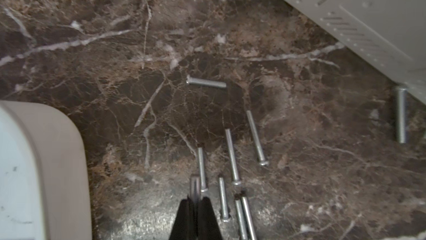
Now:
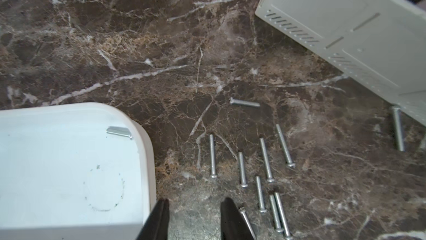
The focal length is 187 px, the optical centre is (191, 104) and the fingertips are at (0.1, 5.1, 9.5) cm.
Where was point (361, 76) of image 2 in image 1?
[361, 45]
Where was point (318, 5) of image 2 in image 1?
out of view
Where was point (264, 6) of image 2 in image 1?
out of view
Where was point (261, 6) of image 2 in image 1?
out of view
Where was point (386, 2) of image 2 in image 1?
out of view
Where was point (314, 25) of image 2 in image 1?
out of view
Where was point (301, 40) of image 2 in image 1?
out of view
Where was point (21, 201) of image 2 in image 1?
out of view
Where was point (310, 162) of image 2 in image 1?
[288, 159]
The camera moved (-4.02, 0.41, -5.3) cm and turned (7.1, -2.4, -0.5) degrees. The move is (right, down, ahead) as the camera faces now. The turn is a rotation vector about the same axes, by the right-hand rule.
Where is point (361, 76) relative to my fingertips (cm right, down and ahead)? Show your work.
Match in image 1: (361, 45)
Lens distortion: small
With the camera's turn undone = (361, 45) rotated by (-7.1, 2.4, 0.5) degrees = (371, 69)
Shift in x = 371 - 361 = 10 px
Pixels from centre = 371 - 191 = 180 px
Depth = (focal length * move right - pixels from centre * move ahead) / shift = (187 * (-4.02) - 180 * (-5.3)) / 10 = (-751.74 - (-954)) / 10 = 202.26 / 10 = 20.2 cm
Right of the camera ~ 18.5 cm
Down from the camera ~ -2.8 cm
Offset = (right, down, depth) - fingertips = (18.5, -2.8, 20.2) - (0.1, 5.1, 9.5) = (18.4, -7.9, 10.7) cm
If I closed now, would that point be between the fingertips? no
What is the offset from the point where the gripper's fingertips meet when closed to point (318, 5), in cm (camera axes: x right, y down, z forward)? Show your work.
Match in image 1: out of view, so can't triangulate
Estimated depth ~ 16.0 cm
Right of the camera ~ 10.9 cm
Down from the camera ~ -7.9 cm
Offset = (right, down, depth) - fingertips = (10.9, -7.9, 16.0) - (0.1, 5.1, 9.5) = (10.8, -13.0, 6.5) cm
If I closed now, would that point be between the fingertips? no
